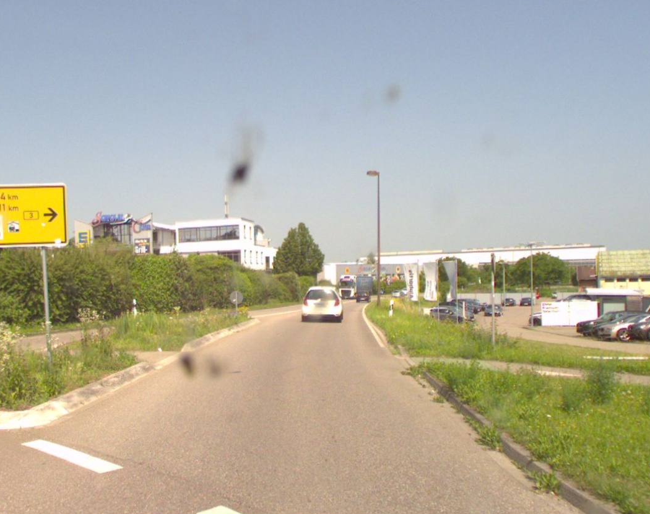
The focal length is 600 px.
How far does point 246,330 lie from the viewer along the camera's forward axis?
20230mm

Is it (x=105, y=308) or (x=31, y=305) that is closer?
(x=31, y=305)

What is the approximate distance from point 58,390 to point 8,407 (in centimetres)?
119

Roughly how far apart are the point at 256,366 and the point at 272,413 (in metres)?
4.21

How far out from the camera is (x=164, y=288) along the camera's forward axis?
33.1 meters

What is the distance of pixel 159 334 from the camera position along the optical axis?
614 inches

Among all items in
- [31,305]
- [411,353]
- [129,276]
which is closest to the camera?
[411,353]

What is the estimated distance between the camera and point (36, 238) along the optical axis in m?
10.1

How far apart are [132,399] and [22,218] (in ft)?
14.0

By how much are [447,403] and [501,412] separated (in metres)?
1.48

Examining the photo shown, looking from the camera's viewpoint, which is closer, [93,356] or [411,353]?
[93,356]

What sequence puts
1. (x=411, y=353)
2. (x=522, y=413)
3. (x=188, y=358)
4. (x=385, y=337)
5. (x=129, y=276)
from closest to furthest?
(x=522, y=413), (x=188, y=358), (x=411, y=353), (x=385, y=337), (x=129, y=276)

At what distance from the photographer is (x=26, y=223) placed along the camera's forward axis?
33.1ft

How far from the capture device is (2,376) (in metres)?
7.64

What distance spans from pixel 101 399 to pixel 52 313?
17.1 metres

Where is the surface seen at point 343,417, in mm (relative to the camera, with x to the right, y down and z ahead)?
(149, 1869, 7176)

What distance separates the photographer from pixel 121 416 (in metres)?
6.90

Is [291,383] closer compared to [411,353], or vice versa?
[291,383]

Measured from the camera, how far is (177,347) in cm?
1474

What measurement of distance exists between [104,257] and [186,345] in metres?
14.8

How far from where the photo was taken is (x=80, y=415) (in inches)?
273

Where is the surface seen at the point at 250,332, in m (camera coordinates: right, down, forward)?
(-2.57, 2.43, 19.44)

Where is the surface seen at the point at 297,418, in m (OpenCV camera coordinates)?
(-0.37, 1.86, 6.98)
